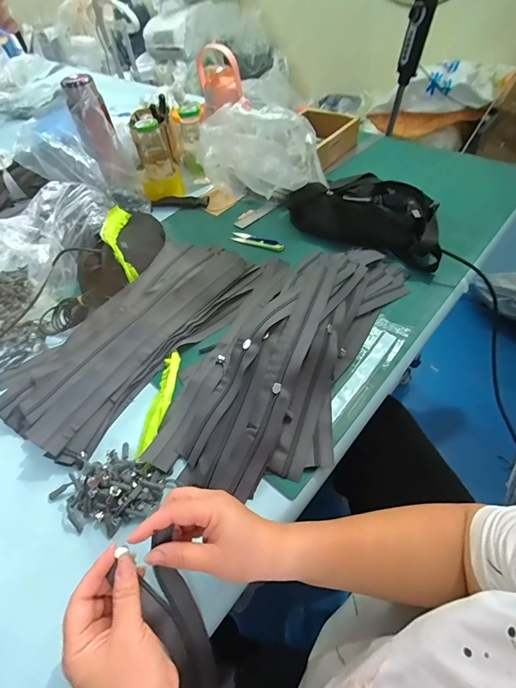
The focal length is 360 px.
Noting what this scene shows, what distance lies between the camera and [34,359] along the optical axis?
58.5 cm

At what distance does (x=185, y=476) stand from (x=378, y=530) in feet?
0.738

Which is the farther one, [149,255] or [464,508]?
[149,255]

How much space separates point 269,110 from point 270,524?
23.97 inches

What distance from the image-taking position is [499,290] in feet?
4.450

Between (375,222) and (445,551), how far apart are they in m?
0.515

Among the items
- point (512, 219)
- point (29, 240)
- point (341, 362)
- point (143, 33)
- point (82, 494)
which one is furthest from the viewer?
point (143, 33)

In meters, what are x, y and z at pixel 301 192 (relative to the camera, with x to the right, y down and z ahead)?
(0.086, -0.302, 0.713)

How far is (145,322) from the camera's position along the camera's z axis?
0.556 m

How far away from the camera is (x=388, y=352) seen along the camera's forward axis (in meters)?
0.534

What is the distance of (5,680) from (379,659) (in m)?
0.341

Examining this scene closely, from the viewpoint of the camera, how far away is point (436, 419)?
125.5 cm

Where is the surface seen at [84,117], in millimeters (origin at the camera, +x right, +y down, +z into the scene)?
(-359, -468, 742)

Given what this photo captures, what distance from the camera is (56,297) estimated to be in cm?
64.0

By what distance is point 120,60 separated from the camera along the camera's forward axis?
199.3cm

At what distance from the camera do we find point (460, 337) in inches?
54.78

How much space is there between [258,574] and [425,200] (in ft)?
2.201

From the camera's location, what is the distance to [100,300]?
1.960 feet

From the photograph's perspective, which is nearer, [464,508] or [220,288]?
[464,508]

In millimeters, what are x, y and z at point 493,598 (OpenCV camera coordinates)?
(174, 189, 266)

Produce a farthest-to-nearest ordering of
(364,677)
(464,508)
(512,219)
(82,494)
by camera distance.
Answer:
(512,219) → (82,494) → (464,508) → (364,677)

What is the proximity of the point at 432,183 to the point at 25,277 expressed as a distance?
104.0cm

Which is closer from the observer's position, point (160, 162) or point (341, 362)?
point (341, 362)
